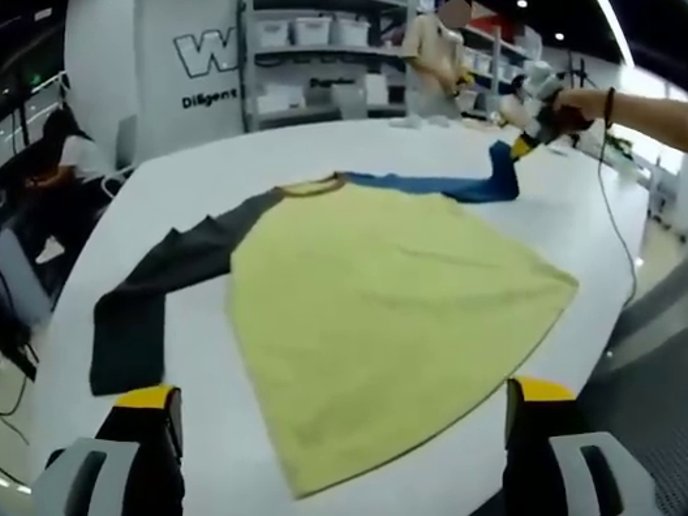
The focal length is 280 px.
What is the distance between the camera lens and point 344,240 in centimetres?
33.7

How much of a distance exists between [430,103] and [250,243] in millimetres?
1449

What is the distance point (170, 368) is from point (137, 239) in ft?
0.920

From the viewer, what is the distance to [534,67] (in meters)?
0.308

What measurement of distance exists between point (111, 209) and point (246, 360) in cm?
57.9

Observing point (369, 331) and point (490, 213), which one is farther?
point (490, 213)

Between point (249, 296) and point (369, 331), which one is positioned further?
point (249, 296)

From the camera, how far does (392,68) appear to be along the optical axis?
104.72 inches

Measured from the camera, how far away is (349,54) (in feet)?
7.925

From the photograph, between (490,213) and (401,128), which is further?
(401,128)

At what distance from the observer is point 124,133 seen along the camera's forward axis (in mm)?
1453

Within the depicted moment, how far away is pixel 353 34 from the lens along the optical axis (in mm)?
1776

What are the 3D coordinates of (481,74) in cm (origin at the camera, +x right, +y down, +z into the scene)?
(175.5, -233.0, 263.4)

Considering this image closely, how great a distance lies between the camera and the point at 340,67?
247.3cm

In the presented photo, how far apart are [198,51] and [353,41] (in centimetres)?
140.5

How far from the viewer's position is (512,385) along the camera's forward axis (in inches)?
3.39

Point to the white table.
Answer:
[239,507]

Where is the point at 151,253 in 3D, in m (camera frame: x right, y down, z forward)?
(-0.252, -0.006, 0.300)
